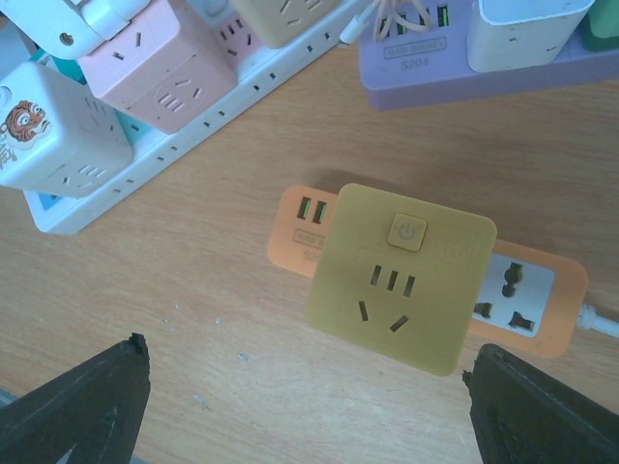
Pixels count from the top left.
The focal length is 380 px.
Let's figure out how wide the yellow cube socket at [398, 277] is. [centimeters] 6 cm
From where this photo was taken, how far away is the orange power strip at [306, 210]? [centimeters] 21 cm
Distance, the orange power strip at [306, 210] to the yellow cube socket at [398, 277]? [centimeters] 9 cm
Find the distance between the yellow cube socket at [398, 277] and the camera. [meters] 0.14 m
